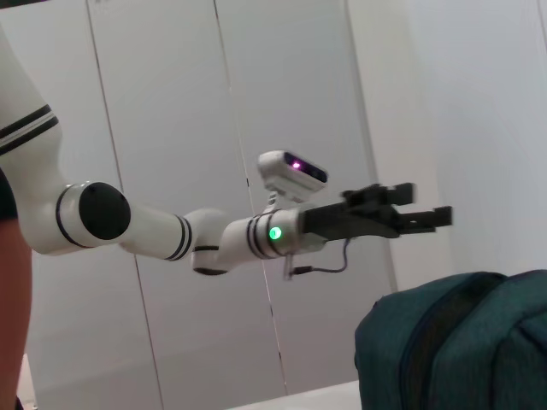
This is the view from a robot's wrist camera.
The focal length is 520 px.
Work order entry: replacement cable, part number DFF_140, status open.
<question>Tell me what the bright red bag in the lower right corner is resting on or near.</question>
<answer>The bag in the lower right is dark teal, not bright red, and it is by a pale surface.</answer>
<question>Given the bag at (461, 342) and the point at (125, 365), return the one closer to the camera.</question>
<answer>the bag at (461, 342)</answer>
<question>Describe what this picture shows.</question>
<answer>A white robot arm with a black gripper and a mounted camera reaches out above a dark teal fabric bag, in front of pale panels.</answer>
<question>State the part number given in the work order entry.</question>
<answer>The part number is DFF_140.</answer>
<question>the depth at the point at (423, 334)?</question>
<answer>approx. 34.5 cm</answer>
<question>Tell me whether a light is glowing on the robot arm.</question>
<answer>Yes, a light is glowing on the robot arm.</answer>
